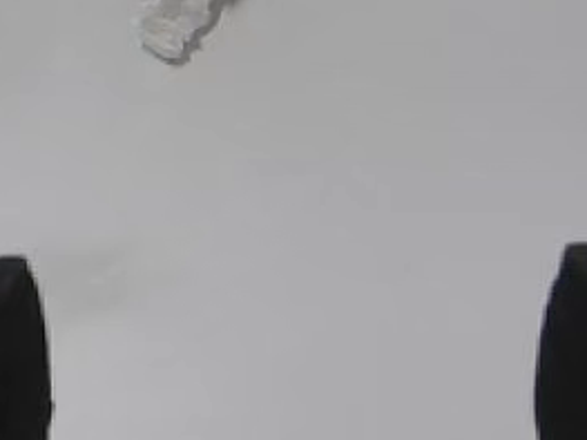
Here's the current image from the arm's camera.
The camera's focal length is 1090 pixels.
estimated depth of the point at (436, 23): 424 millimetres.
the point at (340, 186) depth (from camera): 384 millimetres.
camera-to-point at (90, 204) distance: 382 millimetres.
